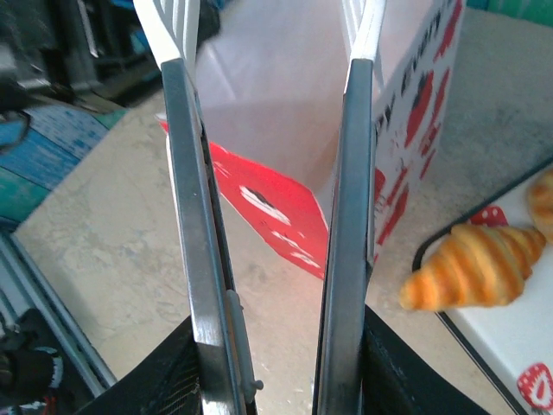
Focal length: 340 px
tool tip to the strawberry-print tray at pixel (507, 341) along axis: 158 millimeters
up/down move to align with the strawberry-print tray at pixel (507, 341) (tool frame): 191 millimeters down
lateral correction for the croissant at pixel (480, 267): 182 millimeters right
the strawberry-print tray at pixel (507, 341) horizontal side vs hand: right
the croissant at pixel (480, 267) offset from the gripper tips along pointing direction: 178 millimeters
